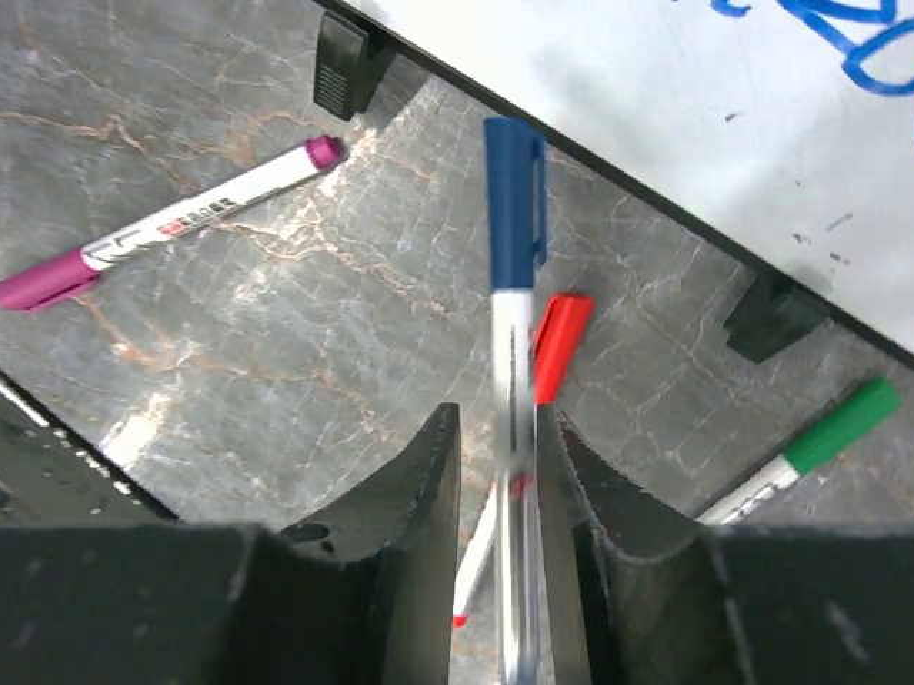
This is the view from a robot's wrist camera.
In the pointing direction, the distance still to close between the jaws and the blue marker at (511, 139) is 4.7 cm.
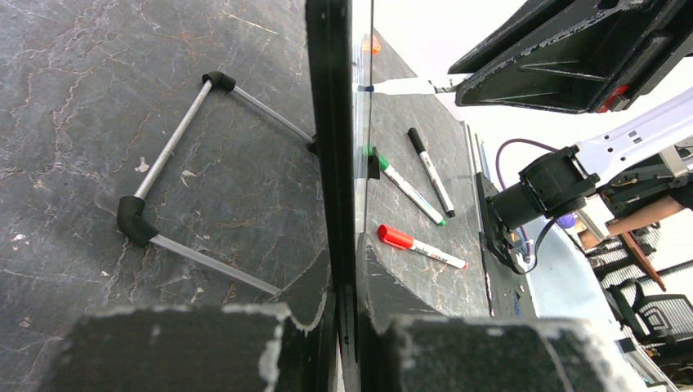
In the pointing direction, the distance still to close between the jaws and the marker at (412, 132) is 31.2 cm.
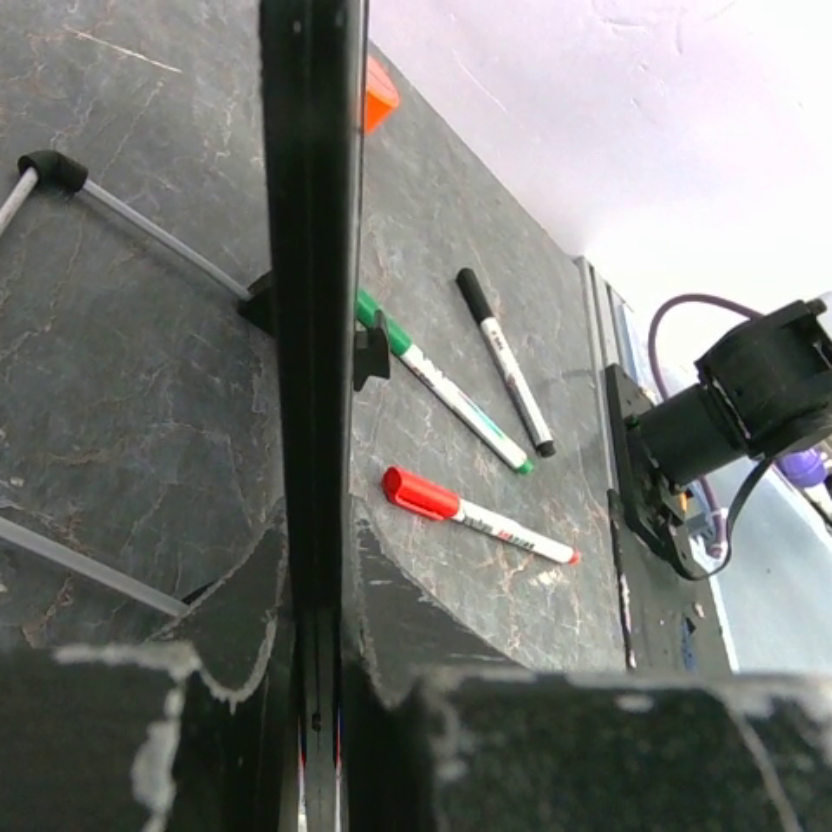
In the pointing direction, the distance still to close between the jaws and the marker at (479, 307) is 29.2 cm.
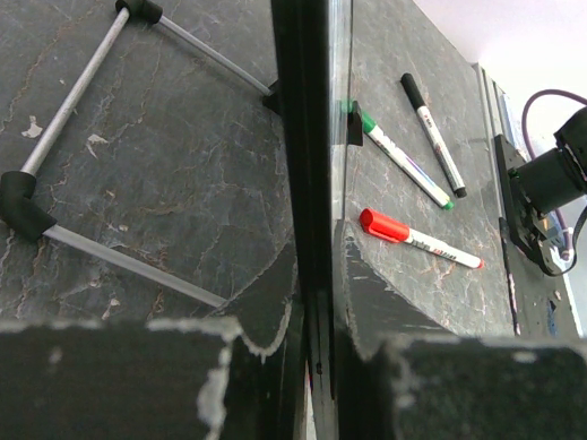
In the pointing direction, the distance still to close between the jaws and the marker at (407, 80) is 31.1 cm.
